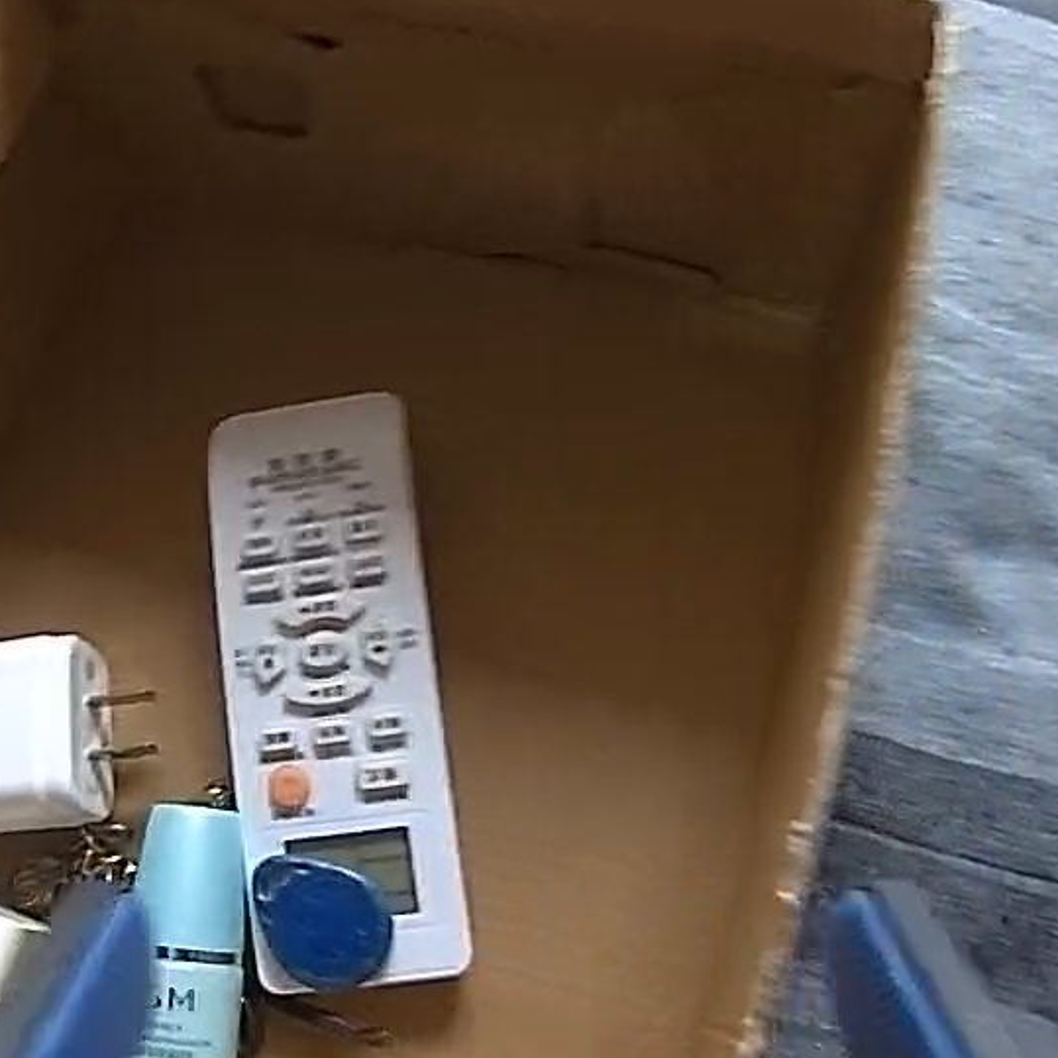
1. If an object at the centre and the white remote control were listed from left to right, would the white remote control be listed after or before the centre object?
before
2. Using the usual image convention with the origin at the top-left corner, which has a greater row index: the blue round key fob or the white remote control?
the blue round key fob
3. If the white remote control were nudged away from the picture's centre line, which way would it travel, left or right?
left
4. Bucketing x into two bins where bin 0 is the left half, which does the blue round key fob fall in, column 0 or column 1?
column 0
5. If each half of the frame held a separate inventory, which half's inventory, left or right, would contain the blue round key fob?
left
